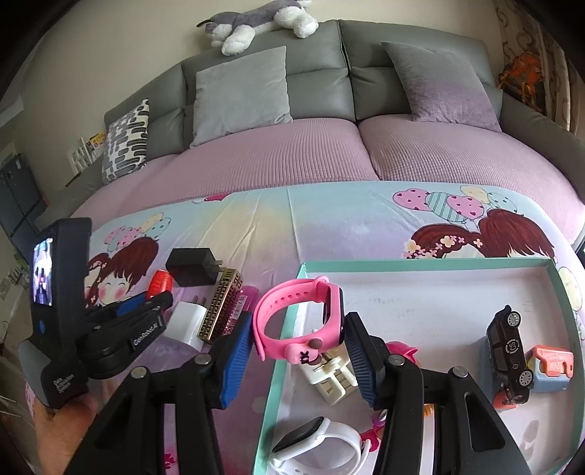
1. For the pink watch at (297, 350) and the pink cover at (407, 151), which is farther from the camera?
That's the pink cover.
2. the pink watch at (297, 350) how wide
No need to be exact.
I'd say 2 inches.
